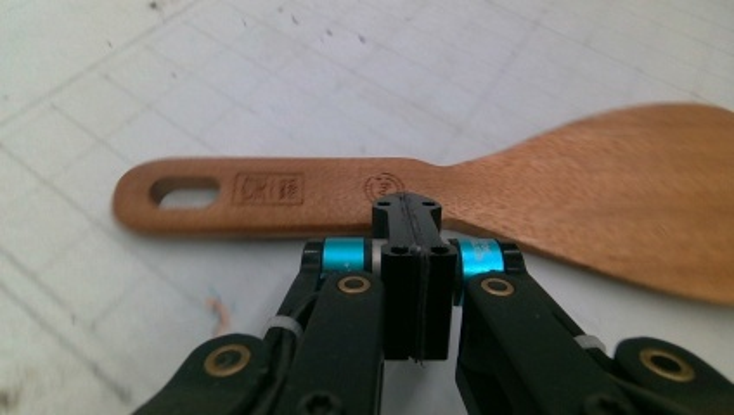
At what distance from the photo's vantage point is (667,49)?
0.555 ft

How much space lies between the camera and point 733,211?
12.1 centimetres

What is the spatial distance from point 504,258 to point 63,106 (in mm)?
150

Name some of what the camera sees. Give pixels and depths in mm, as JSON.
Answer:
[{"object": "wooden rice paddle", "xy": [483, 203], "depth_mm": 102}]

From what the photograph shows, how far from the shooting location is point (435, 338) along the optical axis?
2.98 inches

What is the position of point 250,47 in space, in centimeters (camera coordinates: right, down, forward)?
(-4.7, -6.4, 15.0)

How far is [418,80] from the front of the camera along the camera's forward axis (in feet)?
0.484

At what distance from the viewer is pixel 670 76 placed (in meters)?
0.160

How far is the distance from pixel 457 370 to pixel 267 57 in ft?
0.428

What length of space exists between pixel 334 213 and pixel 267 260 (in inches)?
1.06

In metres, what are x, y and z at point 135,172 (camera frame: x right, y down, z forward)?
(-0.071, -0.011, 0.115)

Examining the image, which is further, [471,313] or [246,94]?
[246,94]

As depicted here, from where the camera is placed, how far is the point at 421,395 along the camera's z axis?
0.095m

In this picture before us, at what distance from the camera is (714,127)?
138 millimetres

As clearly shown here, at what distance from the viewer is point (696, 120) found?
0.139 meters

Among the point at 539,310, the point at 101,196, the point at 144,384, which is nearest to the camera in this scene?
the point at 539,310

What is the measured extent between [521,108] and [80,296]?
157 mm

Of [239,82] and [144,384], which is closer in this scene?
[144,384]
